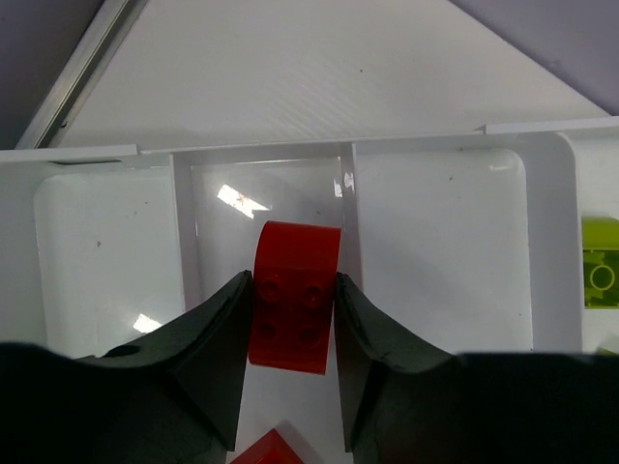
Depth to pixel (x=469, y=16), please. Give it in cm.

20.8 centimetres

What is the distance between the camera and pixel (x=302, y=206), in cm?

19.9 centimetres

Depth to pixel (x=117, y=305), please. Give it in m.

0.194 metres

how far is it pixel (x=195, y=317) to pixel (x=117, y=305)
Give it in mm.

121 millimetres

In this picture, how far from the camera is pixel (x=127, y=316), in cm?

19.5 centimetres

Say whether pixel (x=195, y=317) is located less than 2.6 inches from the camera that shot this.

No

